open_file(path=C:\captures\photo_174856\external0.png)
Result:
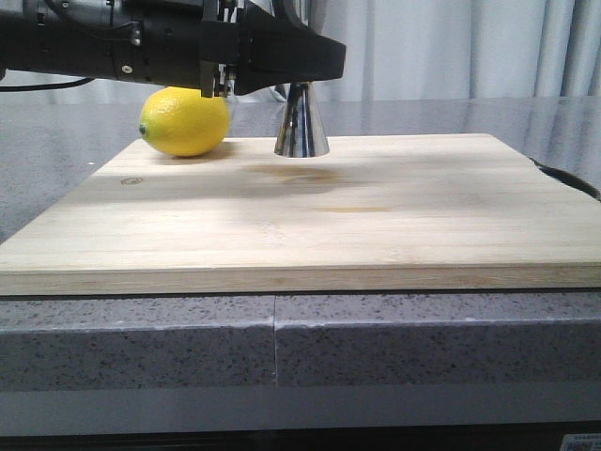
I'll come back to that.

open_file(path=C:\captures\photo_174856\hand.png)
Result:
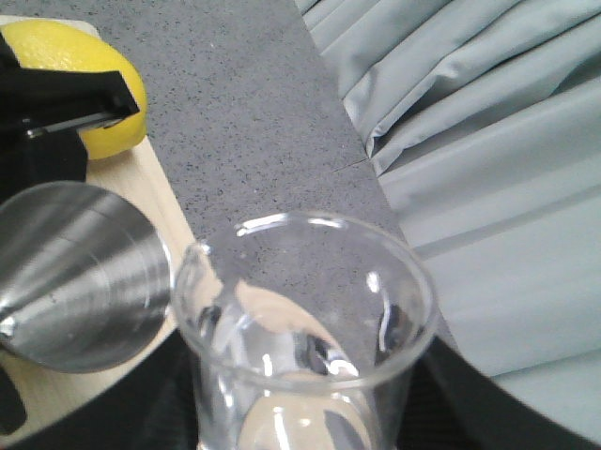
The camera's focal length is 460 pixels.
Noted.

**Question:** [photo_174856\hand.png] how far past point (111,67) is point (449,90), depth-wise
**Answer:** The distance from the camera to point (449,90) exceeds that to point (111,67) by 274 millimetres.

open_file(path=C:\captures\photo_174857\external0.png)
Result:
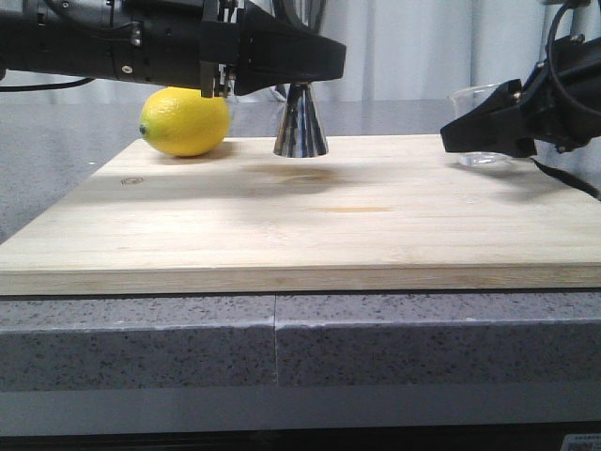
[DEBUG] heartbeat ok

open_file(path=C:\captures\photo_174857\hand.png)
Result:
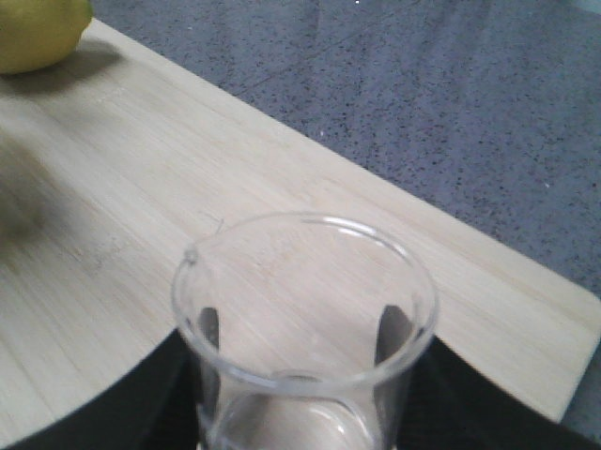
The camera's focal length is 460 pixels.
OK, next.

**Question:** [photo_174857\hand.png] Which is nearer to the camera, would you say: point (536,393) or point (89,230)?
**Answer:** When point (536,393) and point (89,230) are compared by distance to the camera, the closer is point (536,393).

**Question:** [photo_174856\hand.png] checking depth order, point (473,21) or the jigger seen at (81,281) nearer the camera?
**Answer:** Point (473,21) and the jigger seen at (81,281) differ in depth, and the closer of them is the jigger seen at (81,281).

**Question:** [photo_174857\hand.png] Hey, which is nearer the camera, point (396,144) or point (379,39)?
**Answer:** In the depth comparison of point (396,144) and point (379,39), the closer one is point (396,144).

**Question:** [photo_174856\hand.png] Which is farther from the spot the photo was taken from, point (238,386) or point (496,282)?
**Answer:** Of point (238,386) and point (496,282), the more remote from the camera is point (496,282).

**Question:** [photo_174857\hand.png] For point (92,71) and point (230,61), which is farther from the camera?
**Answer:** Checking point (92,71) against point (230,61), the farther from the camera turns out to be point (230,61).

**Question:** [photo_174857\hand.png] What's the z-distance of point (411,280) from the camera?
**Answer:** Point (411,280) lies at roughly 94 millimetres from the camera.

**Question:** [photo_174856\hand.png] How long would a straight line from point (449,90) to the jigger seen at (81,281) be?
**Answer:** As the crow flies, point (449,90) to the jigger seen at (81,281) is 470 millimetres.

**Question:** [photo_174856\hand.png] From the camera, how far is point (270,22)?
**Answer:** The depth of point (270,22) is 531 millimetres.

